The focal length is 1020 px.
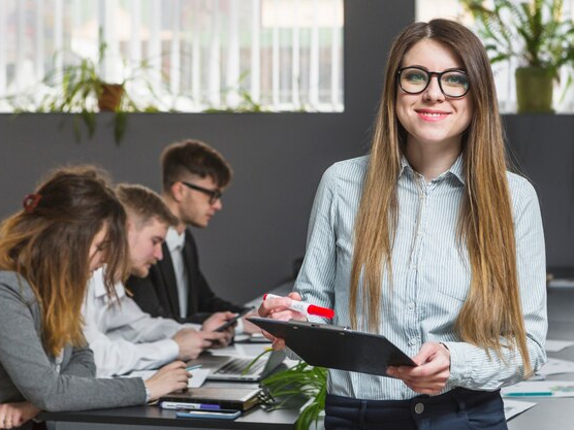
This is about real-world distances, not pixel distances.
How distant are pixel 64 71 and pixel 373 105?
6.20ft

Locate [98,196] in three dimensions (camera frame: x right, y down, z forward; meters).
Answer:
(-0.50, -0.05, 2.72)

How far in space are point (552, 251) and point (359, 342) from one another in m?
4.47

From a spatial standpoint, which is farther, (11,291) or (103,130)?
(103,130)

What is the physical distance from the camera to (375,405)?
1.81m

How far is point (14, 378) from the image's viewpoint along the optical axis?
251 cm

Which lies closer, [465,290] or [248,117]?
[465,290]

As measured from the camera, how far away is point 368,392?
1823 mm

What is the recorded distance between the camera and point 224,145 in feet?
19.6

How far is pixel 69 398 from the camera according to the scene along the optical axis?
254 centimetres

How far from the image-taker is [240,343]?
385cm

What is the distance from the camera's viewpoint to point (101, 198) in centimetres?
272

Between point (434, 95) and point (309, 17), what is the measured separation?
14.4 ft

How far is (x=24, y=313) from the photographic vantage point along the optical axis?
99.6 inches

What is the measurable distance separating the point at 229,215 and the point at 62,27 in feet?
5.16

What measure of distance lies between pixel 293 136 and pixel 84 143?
125cm

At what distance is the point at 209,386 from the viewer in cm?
294

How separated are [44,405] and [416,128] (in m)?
1.26

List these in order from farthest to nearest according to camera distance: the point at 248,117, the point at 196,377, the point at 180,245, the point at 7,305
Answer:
the point at 248,117 → the point at 180,245 → the point at 196,377 → the point at 7,305

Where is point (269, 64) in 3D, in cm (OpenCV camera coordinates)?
(-10, -90, 614)

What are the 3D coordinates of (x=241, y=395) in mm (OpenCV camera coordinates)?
(-118, 464, 2630)

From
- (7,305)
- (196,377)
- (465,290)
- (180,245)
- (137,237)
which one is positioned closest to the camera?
(465,290)

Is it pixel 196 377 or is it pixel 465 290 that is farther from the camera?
pixel 196 377
